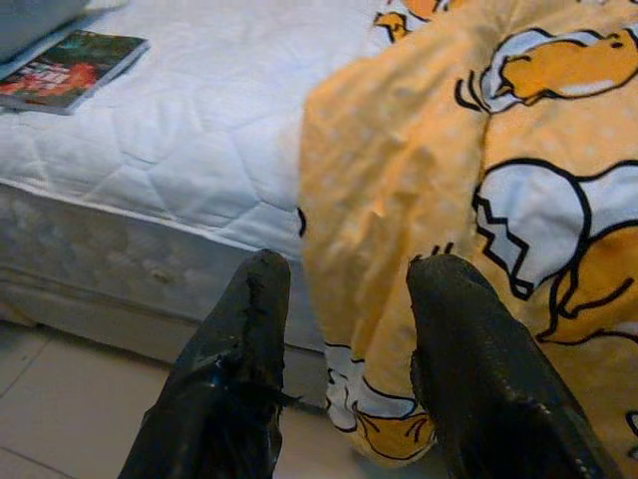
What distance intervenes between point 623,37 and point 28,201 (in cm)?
75.4

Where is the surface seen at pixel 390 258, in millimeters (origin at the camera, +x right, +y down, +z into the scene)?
(69, 20, 381)

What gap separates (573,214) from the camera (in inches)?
12.73

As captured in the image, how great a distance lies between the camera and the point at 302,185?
39.0 cm

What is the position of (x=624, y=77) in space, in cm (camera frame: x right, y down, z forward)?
(28.9, -15.1, 37.4)

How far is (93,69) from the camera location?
0.586 m

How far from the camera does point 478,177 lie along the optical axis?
13.70 inches

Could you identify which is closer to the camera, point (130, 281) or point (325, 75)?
point (325, 75)

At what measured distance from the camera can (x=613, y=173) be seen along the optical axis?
0.322m

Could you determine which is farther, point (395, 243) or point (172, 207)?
point (172, 207)

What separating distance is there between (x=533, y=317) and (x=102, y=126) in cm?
53.6

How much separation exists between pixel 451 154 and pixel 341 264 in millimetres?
148

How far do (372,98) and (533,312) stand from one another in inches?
9.48

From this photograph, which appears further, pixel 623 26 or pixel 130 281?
pixel 130 281

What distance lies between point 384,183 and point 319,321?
0.659ft

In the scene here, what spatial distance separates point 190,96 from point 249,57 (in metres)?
0.114

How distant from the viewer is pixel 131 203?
1.605 ft

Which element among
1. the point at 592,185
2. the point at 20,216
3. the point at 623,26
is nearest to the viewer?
the point at 592,185

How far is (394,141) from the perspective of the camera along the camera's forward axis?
0.367 m

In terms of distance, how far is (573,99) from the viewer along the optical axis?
1.211ft

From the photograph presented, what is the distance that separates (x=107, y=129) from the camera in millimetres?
504

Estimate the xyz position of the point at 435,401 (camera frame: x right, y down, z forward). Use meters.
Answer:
(0.023, 0.032, 0.079)

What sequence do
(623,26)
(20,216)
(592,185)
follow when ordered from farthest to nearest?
1. (20,216)
2. (623,26)
3. (592,185)
